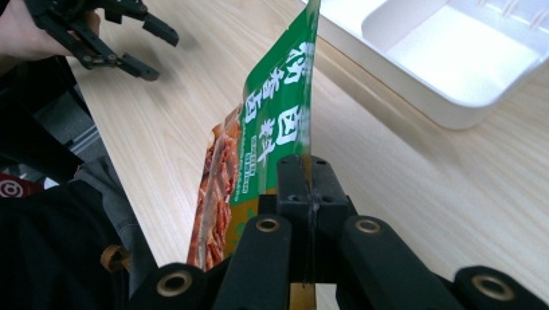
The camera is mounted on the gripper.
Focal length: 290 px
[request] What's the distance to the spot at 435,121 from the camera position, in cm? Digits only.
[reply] 24.3
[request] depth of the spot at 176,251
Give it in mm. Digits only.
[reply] 265
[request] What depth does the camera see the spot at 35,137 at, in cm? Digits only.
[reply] 47.4
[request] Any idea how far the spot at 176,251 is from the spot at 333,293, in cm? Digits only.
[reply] 14.3
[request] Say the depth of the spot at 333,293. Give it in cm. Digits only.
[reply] 21.5
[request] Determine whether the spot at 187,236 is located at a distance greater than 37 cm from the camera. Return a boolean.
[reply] false
